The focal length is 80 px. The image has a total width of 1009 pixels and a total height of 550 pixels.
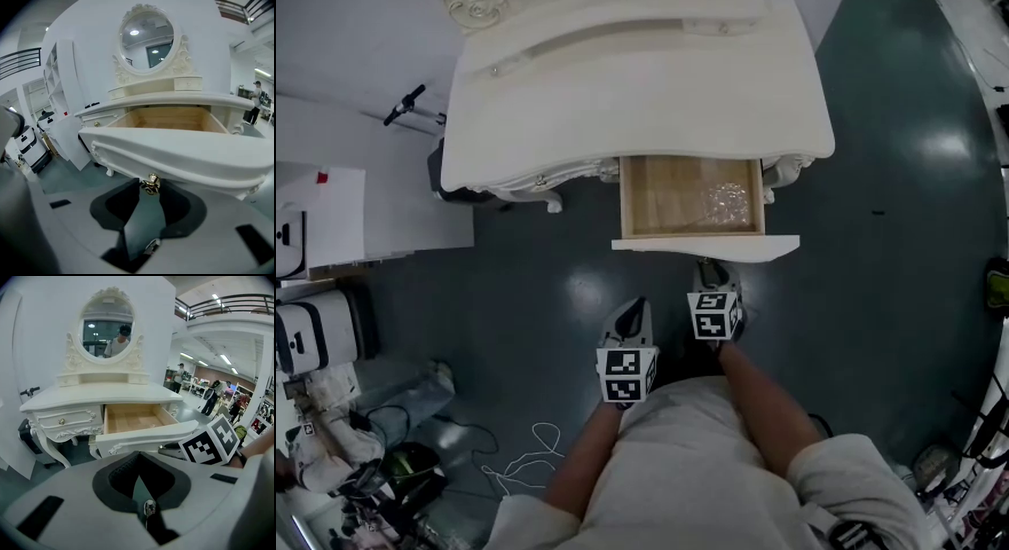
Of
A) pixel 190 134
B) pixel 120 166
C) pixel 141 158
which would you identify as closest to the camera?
pixel 190 134

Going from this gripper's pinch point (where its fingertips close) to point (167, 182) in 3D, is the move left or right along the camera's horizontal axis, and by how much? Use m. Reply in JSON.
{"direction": "right", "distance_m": 0.023}

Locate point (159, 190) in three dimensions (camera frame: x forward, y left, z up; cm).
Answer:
(9.0, -2.7, -6.9)

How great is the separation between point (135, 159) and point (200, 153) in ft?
0.259

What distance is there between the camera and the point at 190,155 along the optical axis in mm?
64

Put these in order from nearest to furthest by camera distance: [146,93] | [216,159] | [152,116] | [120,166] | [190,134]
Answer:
[216,159], [190,134], [120,166], [152,116], [146,93]

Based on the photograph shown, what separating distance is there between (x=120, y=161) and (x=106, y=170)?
38.67 inches

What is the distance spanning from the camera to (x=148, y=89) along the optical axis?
56.5 centimetres

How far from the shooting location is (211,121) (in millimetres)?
163

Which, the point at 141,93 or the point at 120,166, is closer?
the point at 120,166

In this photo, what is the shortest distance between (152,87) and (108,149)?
584mm

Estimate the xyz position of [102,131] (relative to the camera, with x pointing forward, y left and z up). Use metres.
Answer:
(0.137, 0.059, 0.010)

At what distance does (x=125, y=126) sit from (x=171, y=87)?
432mm

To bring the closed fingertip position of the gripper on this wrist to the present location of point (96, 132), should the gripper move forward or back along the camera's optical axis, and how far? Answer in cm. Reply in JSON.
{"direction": "forward", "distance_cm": 3.7}

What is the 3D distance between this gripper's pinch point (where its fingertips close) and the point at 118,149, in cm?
5.5

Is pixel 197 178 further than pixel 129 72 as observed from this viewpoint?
No

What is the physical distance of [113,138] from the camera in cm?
12.1

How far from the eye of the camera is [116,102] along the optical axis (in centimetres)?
32.4

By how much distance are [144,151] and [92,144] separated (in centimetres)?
12.1

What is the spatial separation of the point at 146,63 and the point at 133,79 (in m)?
0.169

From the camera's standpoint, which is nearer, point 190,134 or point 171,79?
point 190,134

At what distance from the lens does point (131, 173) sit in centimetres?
13.1

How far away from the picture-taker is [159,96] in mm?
226

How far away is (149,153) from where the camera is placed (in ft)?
0.311

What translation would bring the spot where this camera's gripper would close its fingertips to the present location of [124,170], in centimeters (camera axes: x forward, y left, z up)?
(3.3, 3.5, -0.5)

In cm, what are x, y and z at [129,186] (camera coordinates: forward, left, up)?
(8.1, 0.9, -5.4)

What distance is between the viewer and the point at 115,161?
0.474 feet
